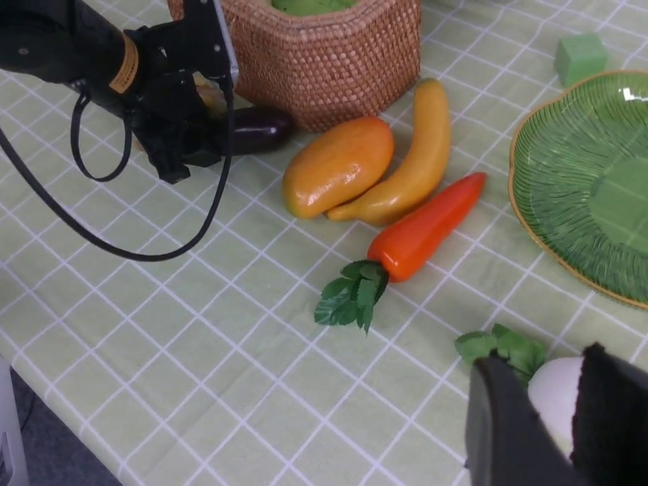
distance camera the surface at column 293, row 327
501 mm
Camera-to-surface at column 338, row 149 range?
541 mm
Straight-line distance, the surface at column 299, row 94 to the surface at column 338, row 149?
79 mm
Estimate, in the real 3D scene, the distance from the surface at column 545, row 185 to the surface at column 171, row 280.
340 mm
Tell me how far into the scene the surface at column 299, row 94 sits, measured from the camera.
581 mm
